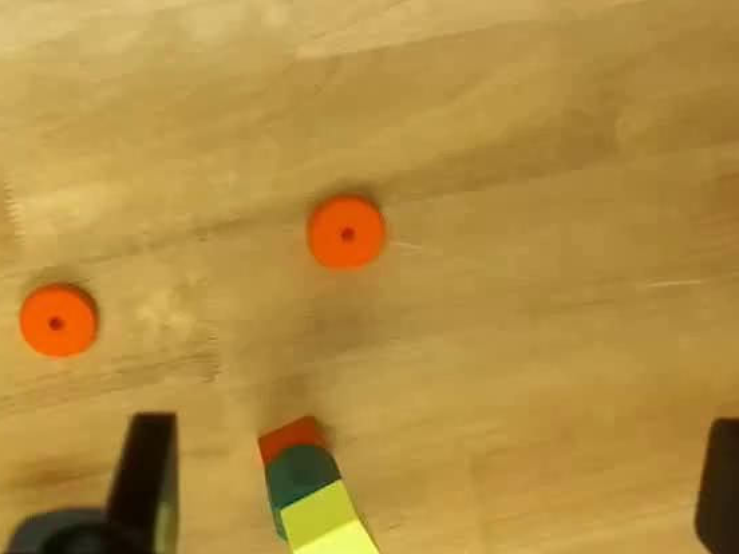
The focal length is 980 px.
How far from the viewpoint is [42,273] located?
1.508ft

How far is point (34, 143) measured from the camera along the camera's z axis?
439 millimetres

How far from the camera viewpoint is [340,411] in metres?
0.526

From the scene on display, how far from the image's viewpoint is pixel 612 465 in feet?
1.911

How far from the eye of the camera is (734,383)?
22.88 inches

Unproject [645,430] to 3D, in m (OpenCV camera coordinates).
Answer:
(0.156, 0.088, 0.579)

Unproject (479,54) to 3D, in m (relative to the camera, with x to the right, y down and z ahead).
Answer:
(0.050, -0.104, 0.477)

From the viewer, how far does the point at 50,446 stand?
0.492 m

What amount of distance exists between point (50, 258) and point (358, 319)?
0.520 ft

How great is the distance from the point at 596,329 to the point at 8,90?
0.326 meters

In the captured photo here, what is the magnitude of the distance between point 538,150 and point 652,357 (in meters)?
0.143

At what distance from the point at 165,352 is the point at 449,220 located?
158mm

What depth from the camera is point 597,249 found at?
0.529 m

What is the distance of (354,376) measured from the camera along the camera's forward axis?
0.521 metres

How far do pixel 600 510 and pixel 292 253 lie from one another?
0.825 ft

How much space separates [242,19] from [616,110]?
0.190 m

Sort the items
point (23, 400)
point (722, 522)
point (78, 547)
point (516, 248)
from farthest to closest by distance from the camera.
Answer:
point (516, 248) > point (23, 400) > point (722, 522) > point (78, 547)

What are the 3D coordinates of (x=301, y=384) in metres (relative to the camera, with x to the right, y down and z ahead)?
(-0.036, 0.057, 0.515)

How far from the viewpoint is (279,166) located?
18.54 inches

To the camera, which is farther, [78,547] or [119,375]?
[119,375]

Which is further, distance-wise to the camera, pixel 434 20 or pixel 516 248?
pixel 516 248

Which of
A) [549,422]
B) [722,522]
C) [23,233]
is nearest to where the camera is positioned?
[722,522]

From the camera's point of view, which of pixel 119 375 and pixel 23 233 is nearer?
pixel 23 233
